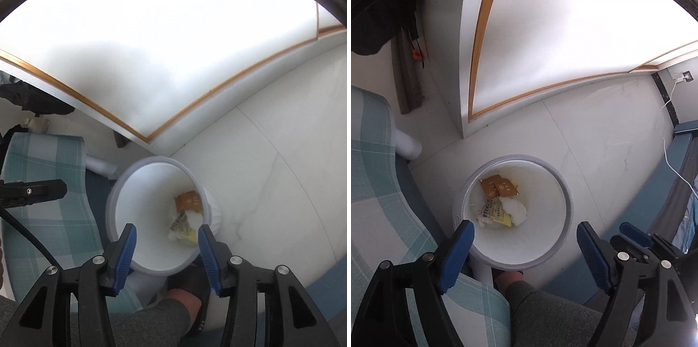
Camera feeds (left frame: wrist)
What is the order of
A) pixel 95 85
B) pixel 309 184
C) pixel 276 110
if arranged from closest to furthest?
pixel 95 85, pixel 309 184, pixel 276 110

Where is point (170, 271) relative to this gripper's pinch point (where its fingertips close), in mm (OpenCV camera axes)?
(0, 101, 91)

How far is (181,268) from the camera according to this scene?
20.8cm

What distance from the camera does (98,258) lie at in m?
0.072

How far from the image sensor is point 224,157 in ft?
1.506

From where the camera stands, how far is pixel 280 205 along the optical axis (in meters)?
0.360

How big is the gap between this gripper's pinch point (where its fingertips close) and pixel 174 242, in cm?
32.0

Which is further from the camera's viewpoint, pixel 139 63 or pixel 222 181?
pixel 222 181

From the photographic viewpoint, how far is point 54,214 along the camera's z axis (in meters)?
0.245

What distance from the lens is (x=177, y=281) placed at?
347 mm

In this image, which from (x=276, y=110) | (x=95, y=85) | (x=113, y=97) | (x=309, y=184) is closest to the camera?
(x=95, y=85)

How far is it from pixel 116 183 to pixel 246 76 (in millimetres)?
421

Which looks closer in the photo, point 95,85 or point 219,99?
point 95,85

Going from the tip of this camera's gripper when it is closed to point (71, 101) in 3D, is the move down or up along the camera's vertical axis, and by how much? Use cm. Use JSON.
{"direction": "up", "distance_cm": 17.7}

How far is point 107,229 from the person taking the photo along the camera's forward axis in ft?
0.949

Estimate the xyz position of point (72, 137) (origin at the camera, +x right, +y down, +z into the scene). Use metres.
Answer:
(-0.269, -0.102, 0.378)

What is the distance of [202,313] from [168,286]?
0.125 metres

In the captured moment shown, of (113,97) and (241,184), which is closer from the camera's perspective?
(113,97)

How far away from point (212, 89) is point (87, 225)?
42.9 centimetres

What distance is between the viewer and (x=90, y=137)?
796 mm

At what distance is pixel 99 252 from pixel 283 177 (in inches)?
18.90

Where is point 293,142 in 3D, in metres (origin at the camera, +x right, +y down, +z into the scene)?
(0.344, -0.095, 0.375)

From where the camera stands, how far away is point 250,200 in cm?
40.1

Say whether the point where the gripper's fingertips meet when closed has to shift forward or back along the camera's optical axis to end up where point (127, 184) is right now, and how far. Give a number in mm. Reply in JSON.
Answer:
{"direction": "forward", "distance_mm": 186}

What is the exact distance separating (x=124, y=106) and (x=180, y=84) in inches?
5.05

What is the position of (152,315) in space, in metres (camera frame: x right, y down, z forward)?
(-0.031, 0.232, 0.194)

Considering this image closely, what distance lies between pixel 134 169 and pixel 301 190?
41.8 centimetres
